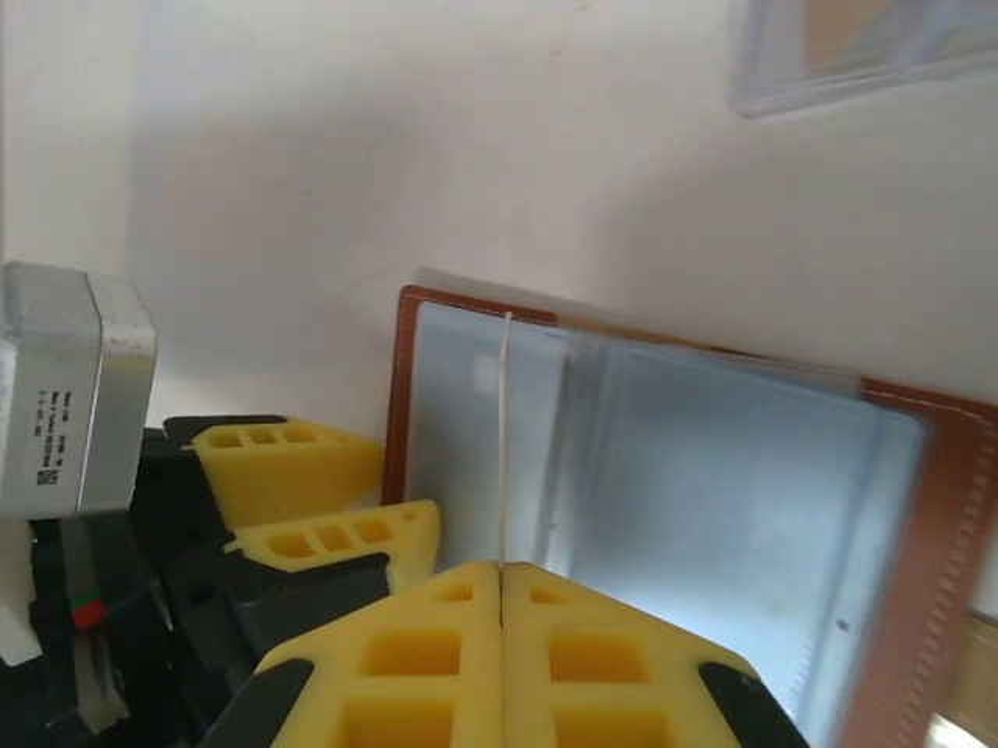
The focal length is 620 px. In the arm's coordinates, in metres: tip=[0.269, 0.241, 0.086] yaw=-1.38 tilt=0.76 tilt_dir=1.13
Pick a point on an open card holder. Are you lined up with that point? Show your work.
Open card holder: at (702, 468)
Going straight down, the gripper lands at: (674, 504)
Offset right in the image ≈ 0.007 m
Offset up in the image ≈ 0.009 m
Image right, in the arm's axes = (cos(yaw), sin(yaw)) = (cos(-1.38), sin(-1.38)) = (0.190, -0.982)
Image up, in the arm's axes = (-sin(yaw), cos(yaw)) = (0.982, 0.190)
Move = offset right * image right + offset up * image up = 0.007 * (0.190, -0.982) + 0.009 * (0.982, 0.190) = (0.010, -0.005) m
New position = tip + move = (0.269, 0.241) + (0.010, -0.005) = (0.279, 0.236) m
Distance to move = sqrt(0.010^2 + (-0.005)^2) = 0.011 m
Lined up (within 0.02 m)? 0.011 < 0.02, so yes
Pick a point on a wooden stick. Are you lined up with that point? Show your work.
Wooden stick: at (502, 437)
Going straight down, the gripper lands at: (674, 504)
Offset right in the image ≈ -0.051 m
Offset up in the image ≈ 0.011 m
Image right, in the arm's axes = (cos(yaw), sin(yaw)) = (cos(-1.38), sin(-1.38)) = (0.190, -0.982)
Image up, in the arm's axes = (-sin(yaw), cos(yaw)) = (0.982, 0.190)
Move = offset right * image right + offset up * image up = -0.051 * (0.190, -0.982) + 0.011 * (0.982, 0.190) = (0.001, 0.052) m
New position = tip + move = (0.269, 0.241) + (0.001, 0.052) = (0.270, 0.293) m
Distance to move = sqrt(0.001^2 + 0.052^2) = 0.052 m
Lined up (within 0.02 m)? 0.052 >= 0.02, so no
